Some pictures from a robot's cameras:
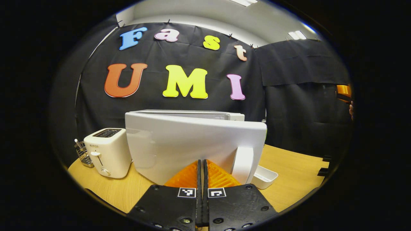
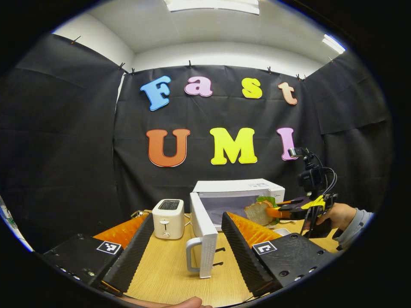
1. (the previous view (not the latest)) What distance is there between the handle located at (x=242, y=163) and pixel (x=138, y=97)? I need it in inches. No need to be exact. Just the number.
28
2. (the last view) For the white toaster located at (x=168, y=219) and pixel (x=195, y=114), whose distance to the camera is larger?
pixel (x=195, y=114)
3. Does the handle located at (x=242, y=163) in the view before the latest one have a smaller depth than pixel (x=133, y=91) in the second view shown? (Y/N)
Y
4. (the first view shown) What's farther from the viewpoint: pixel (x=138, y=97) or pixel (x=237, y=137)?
pixel (x=138, y=97)
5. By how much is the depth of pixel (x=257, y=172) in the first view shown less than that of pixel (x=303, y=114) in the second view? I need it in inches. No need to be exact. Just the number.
28
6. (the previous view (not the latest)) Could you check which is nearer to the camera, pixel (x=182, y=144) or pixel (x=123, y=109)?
pixel (x=182, y=144)
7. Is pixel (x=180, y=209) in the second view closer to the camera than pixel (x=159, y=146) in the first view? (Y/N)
N
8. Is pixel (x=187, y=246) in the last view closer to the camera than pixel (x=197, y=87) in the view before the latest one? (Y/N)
Y
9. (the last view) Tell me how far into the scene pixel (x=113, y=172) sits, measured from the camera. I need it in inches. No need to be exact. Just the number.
31
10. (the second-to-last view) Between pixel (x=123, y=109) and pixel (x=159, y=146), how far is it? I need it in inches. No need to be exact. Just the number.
22
